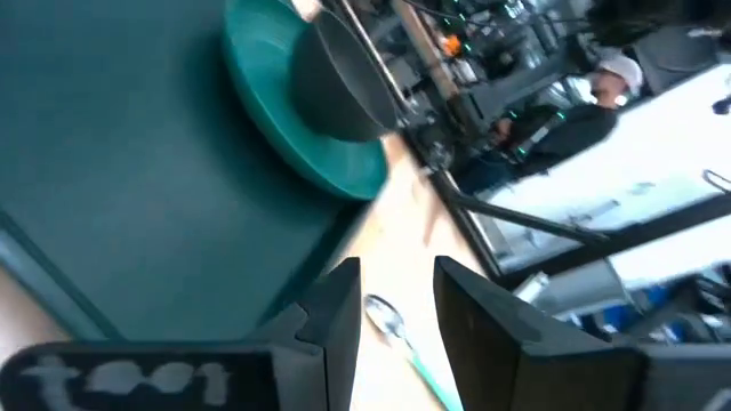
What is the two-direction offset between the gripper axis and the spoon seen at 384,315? It's 6 millimeters right and 183 millimeters down in the gripper's frame.
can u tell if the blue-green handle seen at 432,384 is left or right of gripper Right, no doubt.
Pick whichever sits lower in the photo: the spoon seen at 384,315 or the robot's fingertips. The spoon seen at 384,315 is lower in the photo.
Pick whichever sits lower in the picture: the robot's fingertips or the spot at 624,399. In the picture, the spot at 624,399 appears lower than the robot's fingertips.
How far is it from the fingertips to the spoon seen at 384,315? The gap is 296 millimeters.
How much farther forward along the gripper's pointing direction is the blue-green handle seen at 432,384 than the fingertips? It's 225 millimeters.
